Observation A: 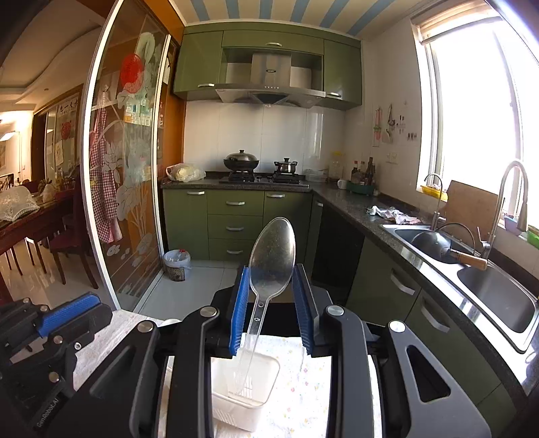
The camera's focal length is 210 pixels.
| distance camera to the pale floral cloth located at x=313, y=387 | 0.9 feet |
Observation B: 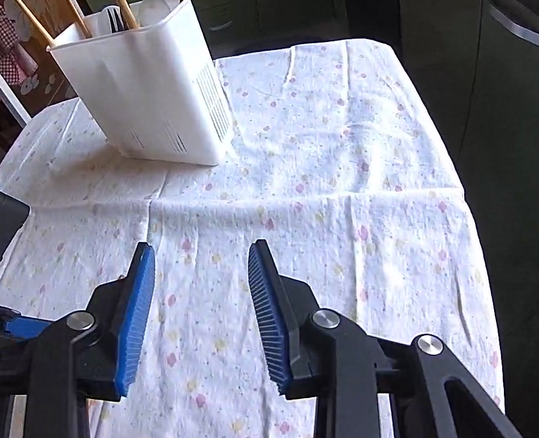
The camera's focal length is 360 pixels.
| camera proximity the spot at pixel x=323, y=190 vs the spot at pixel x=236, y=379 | the spot at pixel x=236, y=379 |
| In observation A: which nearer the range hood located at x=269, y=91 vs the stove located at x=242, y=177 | the range hood |
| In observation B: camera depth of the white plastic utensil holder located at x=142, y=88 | 0.9 feet |
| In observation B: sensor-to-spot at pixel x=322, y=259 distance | 0.9 feet |
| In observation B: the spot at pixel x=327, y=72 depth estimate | 1.3 feet |
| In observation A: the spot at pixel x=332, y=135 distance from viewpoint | 6.8 feet |
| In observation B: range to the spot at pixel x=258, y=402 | 0.7 feet |
